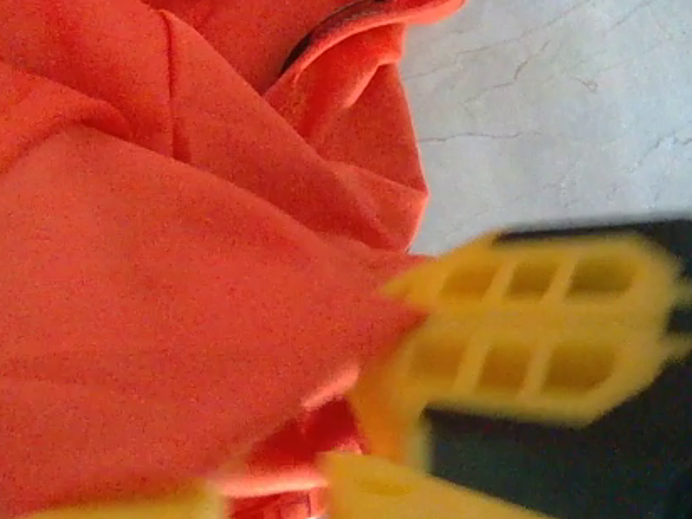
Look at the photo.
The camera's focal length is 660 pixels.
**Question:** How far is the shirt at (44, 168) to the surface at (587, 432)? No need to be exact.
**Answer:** It comes to 96 millimeters.

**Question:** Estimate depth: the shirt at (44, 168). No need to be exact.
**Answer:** 111 millimeters from the camera.

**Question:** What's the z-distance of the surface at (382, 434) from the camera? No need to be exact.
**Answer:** Estimated at 113 millimeters.

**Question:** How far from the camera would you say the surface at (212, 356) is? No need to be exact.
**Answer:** Roughly 98 millimeters.

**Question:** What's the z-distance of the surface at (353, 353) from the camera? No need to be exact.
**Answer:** About 110 millimeters from the camera.

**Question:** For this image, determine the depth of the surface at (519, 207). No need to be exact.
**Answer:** Close to 274 millimeters.

